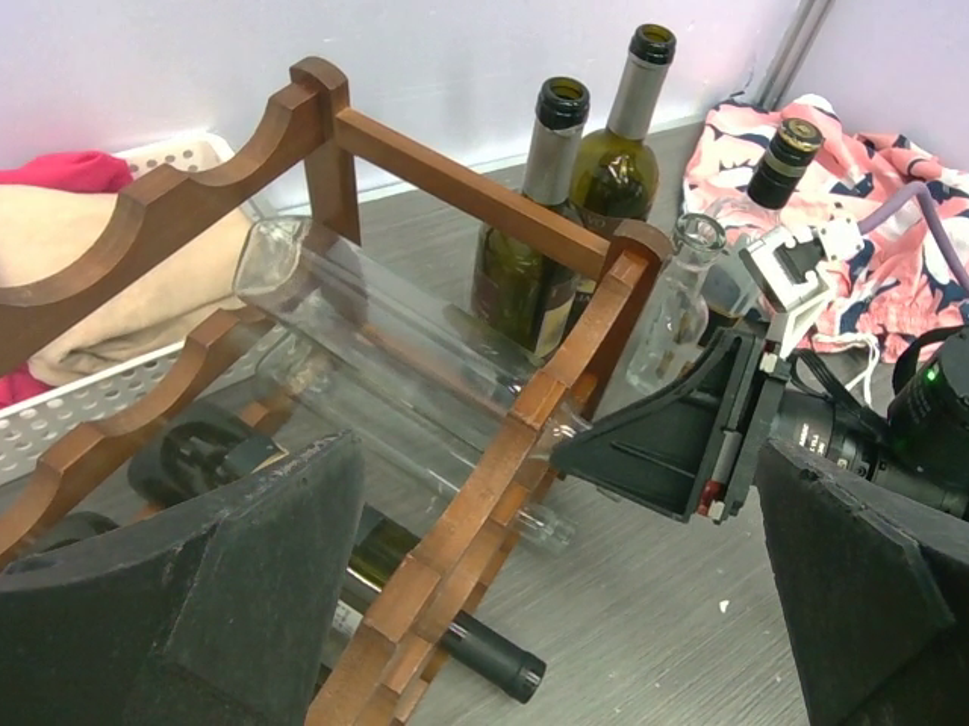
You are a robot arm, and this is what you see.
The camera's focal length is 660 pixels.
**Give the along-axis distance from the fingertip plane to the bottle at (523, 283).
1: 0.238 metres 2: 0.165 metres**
1

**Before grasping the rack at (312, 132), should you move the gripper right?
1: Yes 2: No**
2

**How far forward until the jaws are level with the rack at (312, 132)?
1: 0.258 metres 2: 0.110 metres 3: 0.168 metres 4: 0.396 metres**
1

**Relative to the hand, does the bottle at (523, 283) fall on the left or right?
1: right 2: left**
2

